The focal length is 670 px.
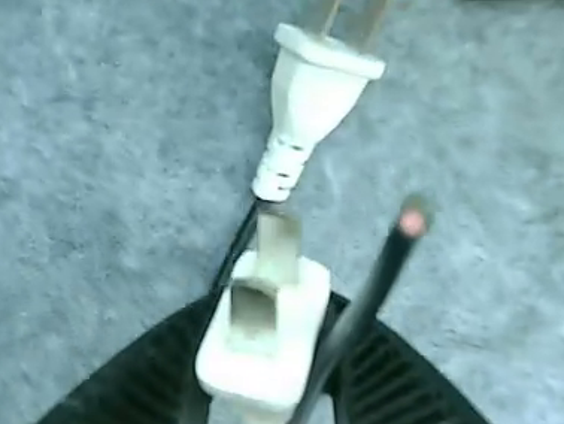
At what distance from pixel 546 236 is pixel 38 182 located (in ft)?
0.41

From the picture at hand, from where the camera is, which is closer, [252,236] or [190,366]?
[190,366]

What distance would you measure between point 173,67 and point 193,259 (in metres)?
0.05

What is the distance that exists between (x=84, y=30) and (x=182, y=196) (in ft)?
0.15

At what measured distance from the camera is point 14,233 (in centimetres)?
17.0

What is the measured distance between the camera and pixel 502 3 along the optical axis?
15.1 centimetres

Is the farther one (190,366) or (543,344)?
(543,344)

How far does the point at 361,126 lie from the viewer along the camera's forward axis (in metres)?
0.16

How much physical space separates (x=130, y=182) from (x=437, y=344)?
0.09 metres

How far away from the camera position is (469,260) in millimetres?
170

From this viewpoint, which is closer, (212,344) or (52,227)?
(212,344)

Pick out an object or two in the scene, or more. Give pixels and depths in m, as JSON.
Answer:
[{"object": "held plug", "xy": [258, 356], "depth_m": 0.105}]

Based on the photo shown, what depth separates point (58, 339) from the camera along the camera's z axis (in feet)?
0.59

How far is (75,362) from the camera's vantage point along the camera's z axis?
18.2 centimetres

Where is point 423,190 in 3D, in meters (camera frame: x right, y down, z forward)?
(0.035, -0.005, 0.164)

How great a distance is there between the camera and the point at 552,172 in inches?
6.39

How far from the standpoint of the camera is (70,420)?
0.303ft

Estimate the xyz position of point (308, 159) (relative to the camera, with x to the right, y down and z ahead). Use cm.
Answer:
(0.6, -1.3, 16.2)
